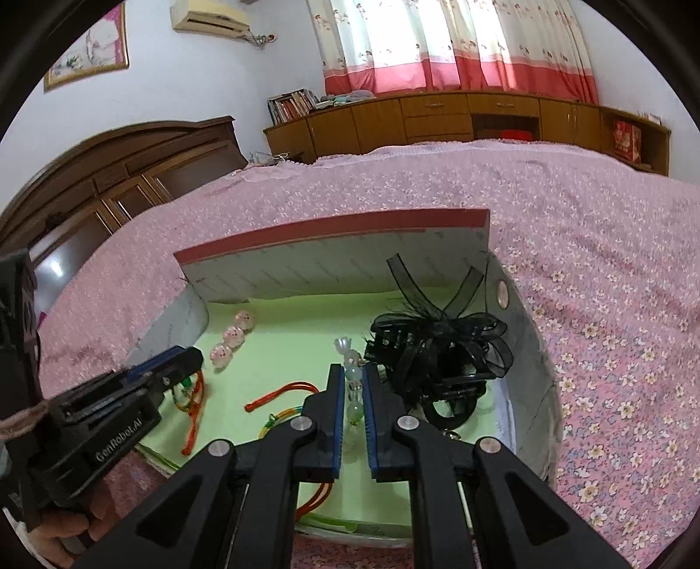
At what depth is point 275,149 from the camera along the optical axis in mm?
1956

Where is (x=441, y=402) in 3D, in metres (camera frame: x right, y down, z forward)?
(0.050, 0.054, 0.136)

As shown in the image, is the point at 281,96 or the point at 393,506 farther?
the point at 281,96

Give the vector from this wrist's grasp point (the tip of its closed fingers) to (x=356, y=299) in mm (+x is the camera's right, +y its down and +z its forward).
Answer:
(3, -40, 72)

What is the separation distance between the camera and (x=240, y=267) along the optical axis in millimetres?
214

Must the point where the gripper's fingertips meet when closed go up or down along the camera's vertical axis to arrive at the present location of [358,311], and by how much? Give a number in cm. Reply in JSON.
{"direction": "up", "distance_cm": 3.1}

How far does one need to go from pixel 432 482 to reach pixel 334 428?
0.035 m

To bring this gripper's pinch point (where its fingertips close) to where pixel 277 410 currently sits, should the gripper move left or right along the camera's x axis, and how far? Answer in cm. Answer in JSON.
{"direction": "left", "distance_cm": 4.8}

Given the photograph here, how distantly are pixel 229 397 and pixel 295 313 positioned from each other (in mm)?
86

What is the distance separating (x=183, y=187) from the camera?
1048 mm

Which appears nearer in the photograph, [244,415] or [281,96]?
[244,415]

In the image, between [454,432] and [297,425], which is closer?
[297,425]

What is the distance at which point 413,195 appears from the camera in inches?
13.42

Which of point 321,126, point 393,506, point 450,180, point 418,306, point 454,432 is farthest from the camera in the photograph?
point 321,126

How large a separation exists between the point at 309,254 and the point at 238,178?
100.3cm

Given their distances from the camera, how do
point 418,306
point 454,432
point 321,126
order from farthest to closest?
point 321,126 → point 418,306 → point 454,432

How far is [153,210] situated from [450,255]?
0.924 meters

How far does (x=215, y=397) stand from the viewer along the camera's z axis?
177 mm

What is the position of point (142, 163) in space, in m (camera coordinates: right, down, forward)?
(-1.013, -0.684, 0.872)

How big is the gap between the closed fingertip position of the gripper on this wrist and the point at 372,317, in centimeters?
7.6

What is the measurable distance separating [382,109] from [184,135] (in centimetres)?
137.6

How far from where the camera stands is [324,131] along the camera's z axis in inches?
70.79

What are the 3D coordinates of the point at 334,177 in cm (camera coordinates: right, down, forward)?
(-3.3, -24.8, 48.2)

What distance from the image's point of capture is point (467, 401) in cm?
12.2

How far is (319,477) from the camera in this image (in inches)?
2.49

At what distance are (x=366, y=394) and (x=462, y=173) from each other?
1.237 feet

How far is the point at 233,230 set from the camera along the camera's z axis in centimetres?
42.6
